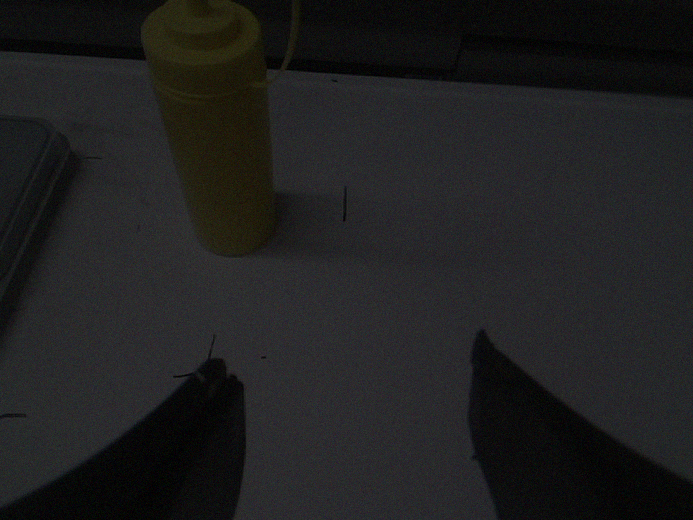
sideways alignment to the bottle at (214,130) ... left: 75 millimetres
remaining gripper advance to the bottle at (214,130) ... 195 millimetres
